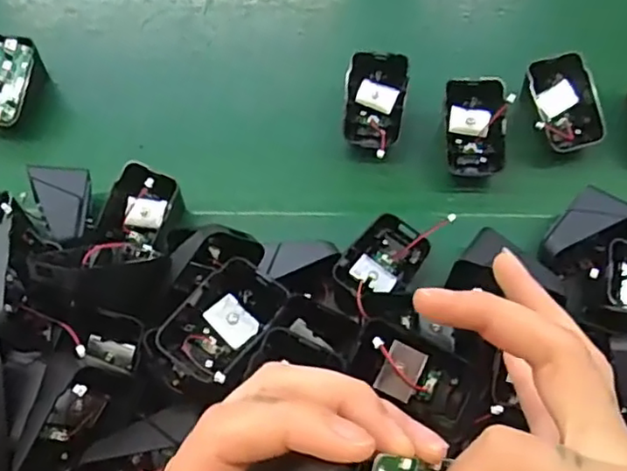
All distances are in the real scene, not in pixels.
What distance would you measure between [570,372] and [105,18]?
47.4 centimetres

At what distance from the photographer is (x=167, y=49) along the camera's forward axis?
0.505m

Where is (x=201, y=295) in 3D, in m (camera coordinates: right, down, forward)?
(-0.063, 0.034, 0.343)

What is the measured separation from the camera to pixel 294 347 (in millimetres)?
298

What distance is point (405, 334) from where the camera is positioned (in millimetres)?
317

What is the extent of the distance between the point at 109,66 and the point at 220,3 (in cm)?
10.8

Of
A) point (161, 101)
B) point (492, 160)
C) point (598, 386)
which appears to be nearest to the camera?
point (598, 386)

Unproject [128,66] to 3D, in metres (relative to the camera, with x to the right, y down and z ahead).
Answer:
(-0.152, -0.139, 0.502)

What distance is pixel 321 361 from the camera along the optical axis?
298 millimetres

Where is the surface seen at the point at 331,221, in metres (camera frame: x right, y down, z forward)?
(0.013, -0.010, 0.444)

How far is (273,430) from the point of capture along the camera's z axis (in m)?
0.164

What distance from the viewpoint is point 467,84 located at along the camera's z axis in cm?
43.5

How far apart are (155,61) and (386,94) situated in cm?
19.4

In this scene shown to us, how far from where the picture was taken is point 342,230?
44.0cm

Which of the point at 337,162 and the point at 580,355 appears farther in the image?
the point at 337,162

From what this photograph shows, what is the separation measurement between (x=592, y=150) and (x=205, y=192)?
0.297m

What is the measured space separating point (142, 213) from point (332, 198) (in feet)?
0.448

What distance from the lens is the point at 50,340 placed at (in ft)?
1.073

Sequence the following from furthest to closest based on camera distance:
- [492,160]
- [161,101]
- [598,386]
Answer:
1. [161,101]
2. [492,160]
3. [598,386]

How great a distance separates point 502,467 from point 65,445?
0.235 m

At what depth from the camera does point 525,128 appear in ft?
1.511

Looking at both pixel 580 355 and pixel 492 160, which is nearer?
pixel 580 355
